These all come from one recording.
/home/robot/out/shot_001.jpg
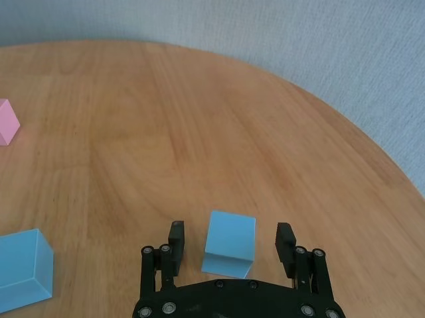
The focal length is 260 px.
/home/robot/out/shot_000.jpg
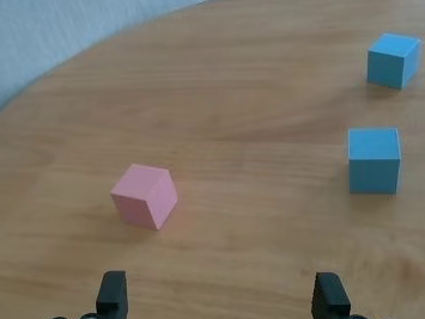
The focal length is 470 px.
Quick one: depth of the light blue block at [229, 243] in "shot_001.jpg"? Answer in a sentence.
As far as I can tell, the light blue block at [229, 243] in "shot_001.jpg" is 16.0 cm from the camera.
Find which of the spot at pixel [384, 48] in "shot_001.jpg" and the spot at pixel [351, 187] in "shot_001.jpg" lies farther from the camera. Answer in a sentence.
Comparing the spot at pixel [384, 48] in "shot_001.jpg" with the spot at pixel [351, 187] in "shot_001.jpg", the object at greater depth is the spot at pixel [384, 48] in "shot_001.jpg".
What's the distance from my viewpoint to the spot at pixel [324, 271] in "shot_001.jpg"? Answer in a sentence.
The distance between the lens and the spot at pixel [324, 271] in "shot_001.jpg" is 12.4 cm.
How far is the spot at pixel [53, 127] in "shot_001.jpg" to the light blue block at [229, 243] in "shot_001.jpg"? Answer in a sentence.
Taking depth into account, the spot at pixel [53, 127] in "shot_001.jpg" and the light blue block at [229, 243] in "shot_001.jpg" are 21.0 cm apart.
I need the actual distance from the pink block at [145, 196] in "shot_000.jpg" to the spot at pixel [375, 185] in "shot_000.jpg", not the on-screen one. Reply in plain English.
Straight-line distance, the pink block at [145, 196] in "shot_000.jpg" to the spot at pixel [375, 185] in "shot_000.jpg": 14.8 cm.
